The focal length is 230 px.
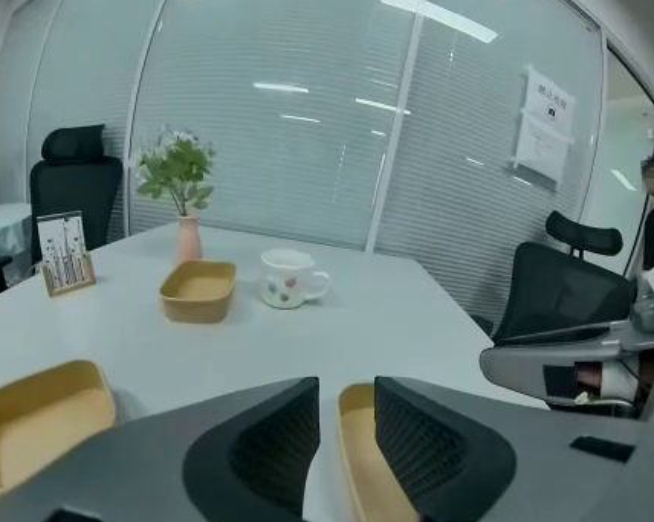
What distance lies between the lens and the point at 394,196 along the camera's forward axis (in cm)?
82.8

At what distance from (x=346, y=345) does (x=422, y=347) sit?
0.134 meters

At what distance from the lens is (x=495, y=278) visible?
3.012 ft

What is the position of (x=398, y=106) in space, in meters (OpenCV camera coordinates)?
(0.241, -0.560, 0.709)

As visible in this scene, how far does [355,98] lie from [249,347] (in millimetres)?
836

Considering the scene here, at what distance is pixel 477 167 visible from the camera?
0.772 m

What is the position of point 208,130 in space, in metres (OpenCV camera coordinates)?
(-0.457, -0.492, 0.773)

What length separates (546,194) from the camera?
776 mm

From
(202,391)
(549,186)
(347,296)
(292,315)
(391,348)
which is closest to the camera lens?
(202,391)

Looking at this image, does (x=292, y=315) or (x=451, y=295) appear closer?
(x=292, y=315)

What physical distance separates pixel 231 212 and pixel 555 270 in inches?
50.35

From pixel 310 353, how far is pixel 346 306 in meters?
0.163

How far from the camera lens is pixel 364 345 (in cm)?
34.9

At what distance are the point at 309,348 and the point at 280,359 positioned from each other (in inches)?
1.88

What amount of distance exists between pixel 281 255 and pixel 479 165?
0.850 metres

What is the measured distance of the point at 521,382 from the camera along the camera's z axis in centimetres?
10.4

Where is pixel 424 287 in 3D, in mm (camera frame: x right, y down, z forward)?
(273, 76, 611)

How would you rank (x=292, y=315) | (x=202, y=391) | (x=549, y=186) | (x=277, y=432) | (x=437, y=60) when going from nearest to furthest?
(x=277, y=432) < (x=202, y=391) < (x=292, y=315) < (x=437, y=60) < (x=549, y=186)

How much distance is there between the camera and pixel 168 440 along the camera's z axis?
0.050 m

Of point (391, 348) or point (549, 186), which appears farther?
point (549, 186)

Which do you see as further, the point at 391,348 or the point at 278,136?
the point at 278,136

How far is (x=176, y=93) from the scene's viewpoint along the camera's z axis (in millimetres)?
724

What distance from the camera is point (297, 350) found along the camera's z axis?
320mm
